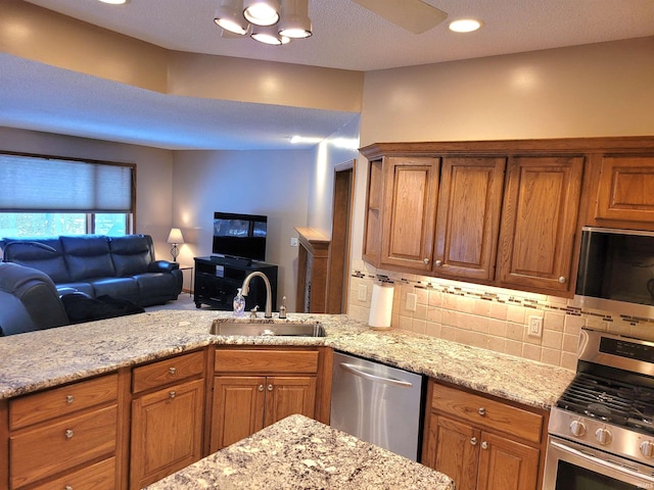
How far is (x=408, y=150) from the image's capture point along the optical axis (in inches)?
103

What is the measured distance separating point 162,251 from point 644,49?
706 cm

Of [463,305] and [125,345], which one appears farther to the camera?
[463,305]

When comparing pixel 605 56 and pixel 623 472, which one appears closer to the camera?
pixel 623 472

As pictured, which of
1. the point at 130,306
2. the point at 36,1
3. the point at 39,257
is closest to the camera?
the point at 36,1

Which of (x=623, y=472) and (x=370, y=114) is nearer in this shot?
(x=623, y=472)

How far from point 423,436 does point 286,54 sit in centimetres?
234

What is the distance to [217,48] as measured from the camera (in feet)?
8.86

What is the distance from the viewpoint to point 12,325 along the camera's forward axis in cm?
328

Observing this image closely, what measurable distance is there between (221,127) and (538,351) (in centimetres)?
335

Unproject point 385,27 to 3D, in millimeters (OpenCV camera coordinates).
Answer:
(288, -1071, 2182)

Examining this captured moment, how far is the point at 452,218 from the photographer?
250 cm

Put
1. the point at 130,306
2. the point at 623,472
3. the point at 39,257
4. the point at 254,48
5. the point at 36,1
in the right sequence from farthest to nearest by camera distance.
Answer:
the point at 39,257
the point at 130,306
the point at 254,48
the point at 36,1
the point at 623,472

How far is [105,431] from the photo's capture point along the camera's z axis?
2.04m

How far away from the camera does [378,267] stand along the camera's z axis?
110 inches

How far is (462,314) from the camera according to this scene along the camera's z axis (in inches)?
107

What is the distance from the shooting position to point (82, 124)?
4.79m

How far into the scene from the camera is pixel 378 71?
2.98 meters

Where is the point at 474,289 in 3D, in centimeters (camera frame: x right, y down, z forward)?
(89, 27, 267)

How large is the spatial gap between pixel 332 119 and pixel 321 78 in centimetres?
49

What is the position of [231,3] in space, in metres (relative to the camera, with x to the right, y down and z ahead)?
(-0.29, -0.73, 1.35)

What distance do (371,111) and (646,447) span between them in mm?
2349

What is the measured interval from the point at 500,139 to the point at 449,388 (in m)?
1.37
